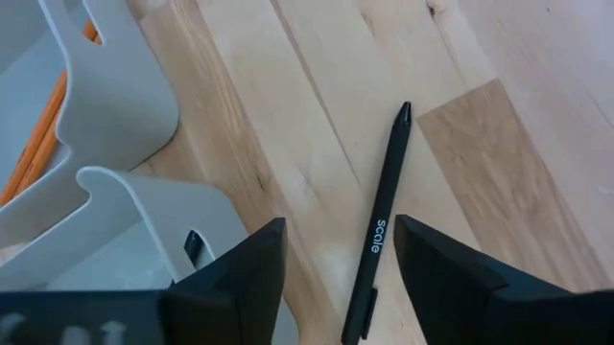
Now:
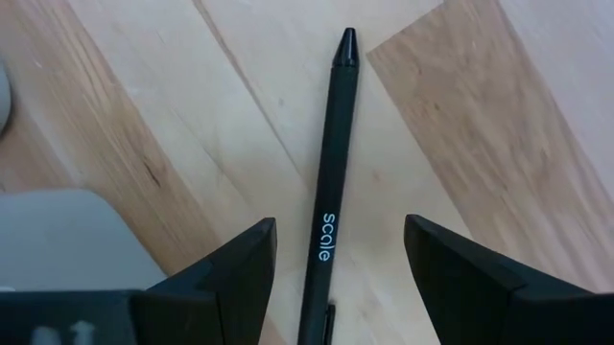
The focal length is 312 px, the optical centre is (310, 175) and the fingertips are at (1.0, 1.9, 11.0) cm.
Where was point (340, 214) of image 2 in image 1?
[389, 220]
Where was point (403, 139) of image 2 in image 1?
[437, 176]
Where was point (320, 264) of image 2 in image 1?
[371, 256]
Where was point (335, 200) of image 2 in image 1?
[386, 211]
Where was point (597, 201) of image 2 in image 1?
[573, 233]
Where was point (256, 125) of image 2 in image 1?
[337, 157]
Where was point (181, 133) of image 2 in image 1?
[285, 157]
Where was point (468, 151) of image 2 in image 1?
[481, 189]
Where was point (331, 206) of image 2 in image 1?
[383, 215]
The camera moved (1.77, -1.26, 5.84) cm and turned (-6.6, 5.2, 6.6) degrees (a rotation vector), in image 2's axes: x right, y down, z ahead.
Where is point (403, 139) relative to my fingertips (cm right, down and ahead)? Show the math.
Match in image 1: (437, 176)
Lens distortion: small
With the camera's turn undone = (437, 176) rotated by (6.6, -5.2, -6.6) degrees = (403, 128)
Shift in y = 128 − 139 = -11 px
Pixels from centre = 128 − 175 = -47 px
Depth = (focal length × move down − pixels from centre × move ahead) / shift = (312 × (-1.26) − (-47) × 5.84) / (-11) = (-393.12 − (-274.48)) / (-11) = -118.64 / (-11) = 10.8 cm
Right of the camera = (x − centre x) × depth / focal length = (403 − 310) × 10.8 / 312 = 3.2 cm
Down from the camera = (y − centre y) × depth / focal length = (139 − 175) × 10.8 / 312 = -1.2 cm
Offset = (right, down, depth) − fingertips = (3.2, -1.2, 10.8) − (1.0, 1.9, 11.0) = (2.2, -3.1, -0.2) cm
Between the fingers? no
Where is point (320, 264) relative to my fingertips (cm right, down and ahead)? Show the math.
Match in image 1: (371, 256)
Lens distortion: small
With the camera's turn undone = (371, 256) rotated by (6.6, -5.2, -6.6) degrees = (348, 212)
Shift in y = 212 − 264 = -52 px
Pixels from centre = 212 − 175 = 37 px
Depth = (focal length × move down − pixels from centre × move ahead) / shift = (312 × (-1.26) − 37 × 5.84) / (-52) = (-393.12 − 216.08) / (-52) = -609.2 / (-52) = 11.7 cm
Right of the camera = (x − centre x) × depth / focal length = (320 − 310) × 11.7 / 312 = 0.4 cm
Down from the camera = (y − centre y) × depth / focal length = (264 − 175) × 11.7 / 312 = 3.3 cm
Offset = (right, down, depth) − fingertips = (0.4, 3.3, 11.7) − (1.0, 1.9, 11.0) = (-0.6, 1.4, 0.7) cm
Between the fingers? maybe
